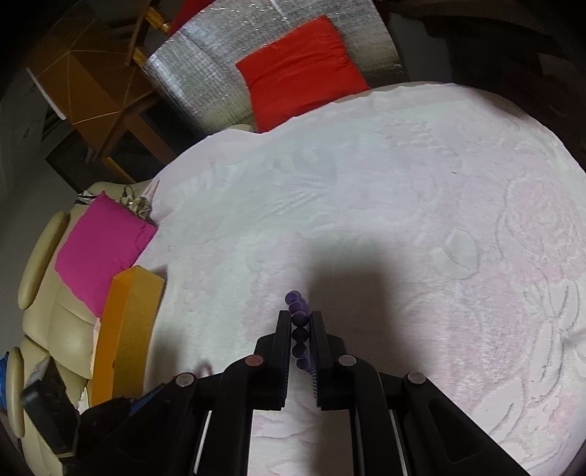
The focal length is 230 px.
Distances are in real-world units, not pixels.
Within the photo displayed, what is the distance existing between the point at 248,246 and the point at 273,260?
53 mm

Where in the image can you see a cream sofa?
[44,319]

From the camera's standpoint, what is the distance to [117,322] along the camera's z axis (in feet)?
1.299

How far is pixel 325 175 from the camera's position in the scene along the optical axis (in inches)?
11.58

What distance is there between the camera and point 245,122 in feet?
2.969

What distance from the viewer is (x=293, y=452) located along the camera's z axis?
0.440 feet

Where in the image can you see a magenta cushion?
[99,249]

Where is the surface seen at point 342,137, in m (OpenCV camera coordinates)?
(0.078, -0.202, 0.333)

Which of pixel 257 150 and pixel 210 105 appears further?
pixel 210 105

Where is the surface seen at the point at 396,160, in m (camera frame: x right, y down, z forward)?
(0.127, -0.124, 0.245)

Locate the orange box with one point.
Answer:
(125,330)

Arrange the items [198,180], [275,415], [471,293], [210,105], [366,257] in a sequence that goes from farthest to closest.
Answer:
[210,105] > [198,180] > [366,257] > [275,415] > [471,293]

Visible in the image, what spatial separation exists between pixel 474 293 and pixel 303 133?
42.1 cm

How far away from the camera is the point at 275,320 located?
0.212 metres

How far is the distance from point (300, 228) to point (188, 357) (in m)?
0.217

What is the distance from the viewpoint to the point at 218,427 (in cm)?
4.6

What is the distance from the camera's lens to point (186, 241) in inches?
16.23

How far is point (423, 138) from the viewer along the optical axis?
0.244 m

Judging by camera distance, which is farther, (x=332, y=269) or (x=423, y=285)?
(x=332, y=269)

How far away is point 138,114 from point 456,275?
119.8 centimetres

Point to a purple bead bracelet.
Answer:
(299, 330)
